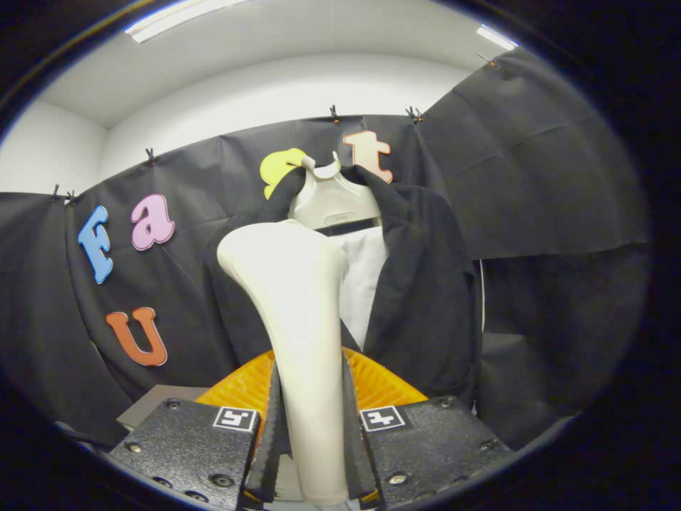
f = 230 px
Now find how far pixel column 197, row 178 is from the dark jacket at column 421, row 298. Reply in plain English. Answer: The 3D distance between the dark jacket at column 421, row 298 and pixel column 197, row 178 comes to 83 centimeters.
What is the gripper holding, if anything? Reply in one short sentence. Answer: The gripper is holding a smooth, off-white object with a wide rounded end.
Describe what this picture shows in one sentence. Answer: A robot gripper holds a smooth off-white object in front of a dark jacket on a hanger, with colourful letters on a black cloth backdrop behind.
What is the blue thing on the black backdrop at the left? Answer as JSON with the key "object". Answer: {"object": "letter F"}
